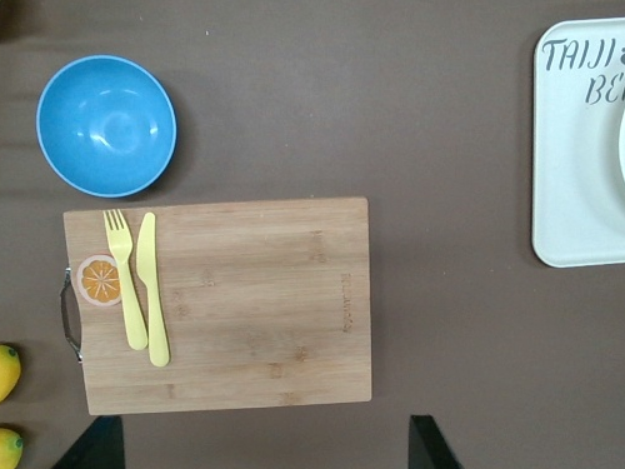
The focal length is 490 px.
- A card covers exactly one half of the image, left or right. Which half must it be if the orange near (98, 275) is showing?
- Right.
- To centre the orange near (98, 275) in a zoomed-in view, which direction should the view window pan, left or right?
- Left.
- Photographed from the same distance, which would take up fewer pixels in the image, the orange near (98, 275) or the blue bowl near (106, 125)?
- The orange.
